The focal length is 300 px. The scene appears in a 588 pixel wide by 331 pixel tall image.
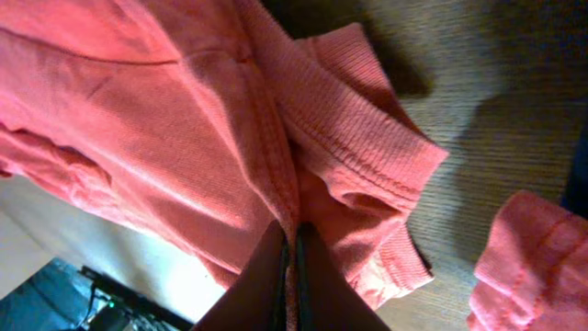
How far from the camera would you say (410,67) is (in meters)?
0.101

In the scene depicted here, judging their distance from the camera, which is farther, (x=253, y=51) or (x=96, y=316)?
(x=96, y=316)

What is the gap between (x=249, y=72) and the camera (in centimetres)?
11.4

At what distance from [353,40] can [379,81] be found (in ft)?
0.053

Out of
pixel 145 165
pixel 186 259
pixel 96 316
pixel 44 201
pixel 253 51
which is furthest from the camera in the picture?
pixel 96 316

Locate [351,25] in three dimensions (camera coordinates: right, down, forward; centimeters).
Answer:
(2.0, -4.6, 9.8)

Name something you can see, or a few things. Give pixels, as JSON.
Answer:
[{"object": "T-shirt", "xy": [166, 120]}]

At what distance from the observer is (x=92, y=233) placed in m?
0.478

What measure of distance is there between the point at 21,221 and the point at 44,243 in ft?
0.278

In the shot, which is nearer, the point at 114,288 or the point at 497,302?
the point at 497,302

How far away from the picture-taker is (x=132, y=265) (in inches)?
18.55

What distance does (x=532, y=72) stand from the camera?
8.6 centimetres

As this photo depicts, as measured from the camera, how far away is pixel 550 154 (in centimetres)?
9.6

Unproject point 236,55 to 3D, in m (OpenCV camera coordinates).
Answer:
(-0.021, -0.042, 0.114)

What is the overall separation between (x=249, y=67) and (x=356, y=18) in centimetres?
4.2

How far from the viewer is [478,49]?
89mm

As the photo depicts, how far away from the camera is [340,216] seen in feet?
0.388
